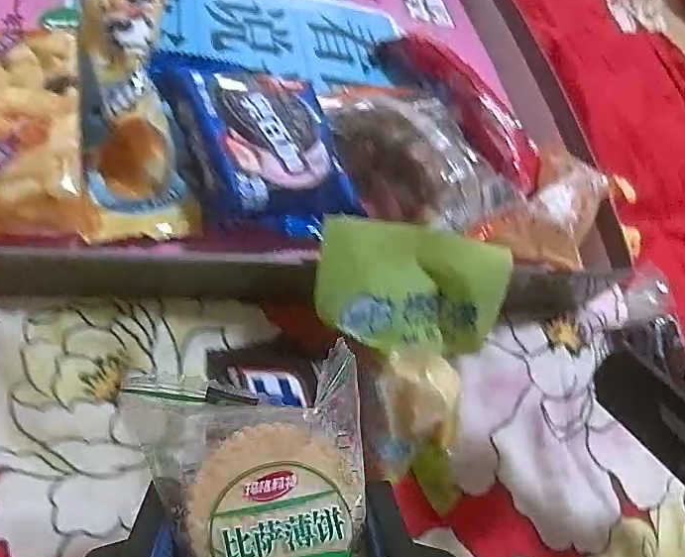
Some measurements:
<question>Find the depth of the green packet near (409, 294). Measure in centimeters. Number only.</question>
<answer>19.5</answer>
<question>What's the camera's distance to the round cracker near (276, 522) in centimeters? Number only.</question>
<answer>9.9</answer>
<question>Estimate the distance between the camera and pixel (599, 122). Measure in centimeters. Number only.</question>
<answer>34.5</answer>
<question>Camera-wise, the shallow grey box near (90, 276) or pixel (600, 210), which is closer?</question>
<answer>shallow grey box near (90, 276)</answer>
<question>How far does pixel (291, 320) lie from the point of view of this shot in centimeters? Number only.</question>
<answer>20.5</answer>
<question>camera to pixel (111, 33) distance pls
Measure in centimeters. Number only.</question>
<answer>18.8</answer>
<question>Which is farther out, pixel (211, 297) or pixel (62, 6)?</question>
<answer>pixel (62, 6)</answer>
<question>For this image, determine the depth of pixel (108, 357). Measure in centimeters. Number only.</question>
<answer>17.4</answer>
